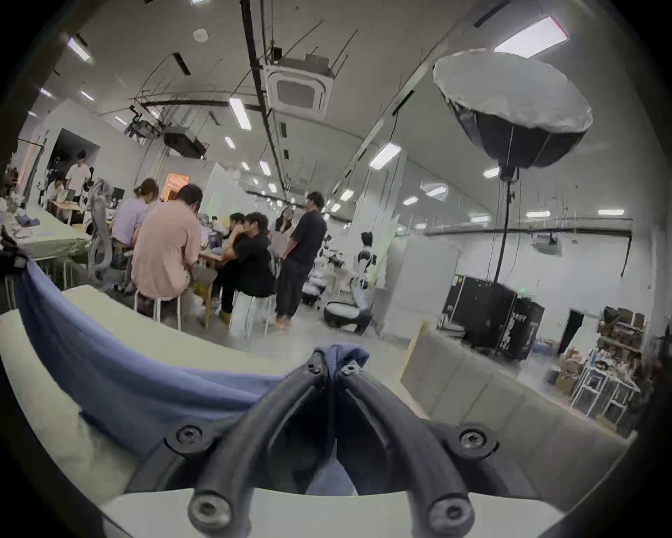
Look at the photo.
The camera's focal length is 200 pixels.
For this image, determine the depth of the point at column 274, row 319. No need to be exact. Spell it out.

Two hundred forty-eight centimetres

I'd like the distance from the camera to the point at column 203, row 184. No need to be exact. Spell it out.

Four hundred eighty-three centimetres

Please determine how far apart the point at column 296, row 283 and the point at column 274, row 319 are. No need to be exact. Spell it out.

Sixty-one centimetres

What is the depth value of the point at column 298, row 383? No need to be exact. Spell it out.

Eight centimetres

